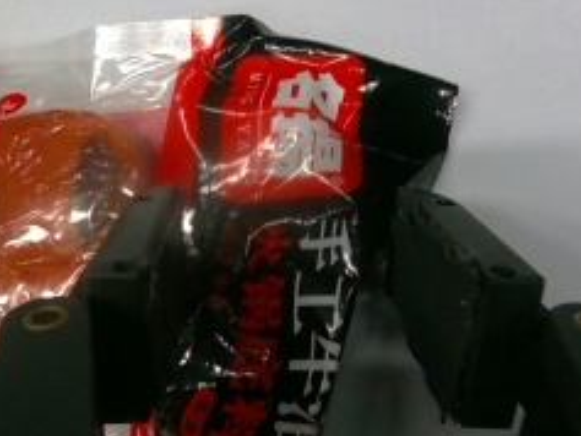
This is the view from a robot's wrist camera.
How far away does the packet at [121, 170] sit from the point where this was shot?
Roughly 12.2 centimeters.
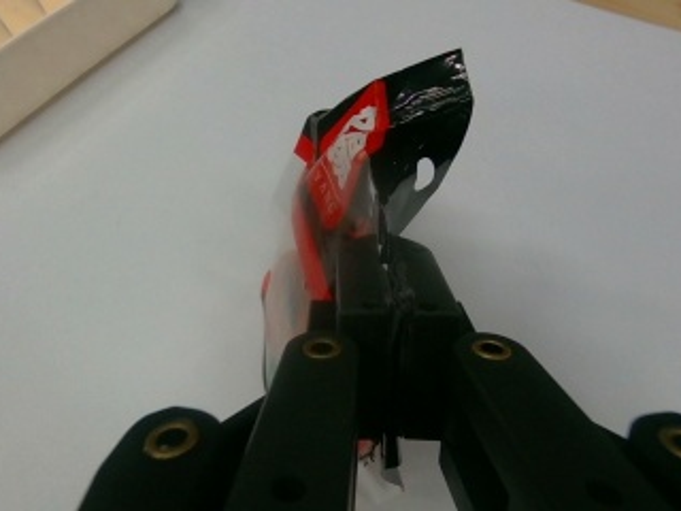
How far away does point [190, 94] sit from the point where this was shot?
Roughly 30.8 centimeters.
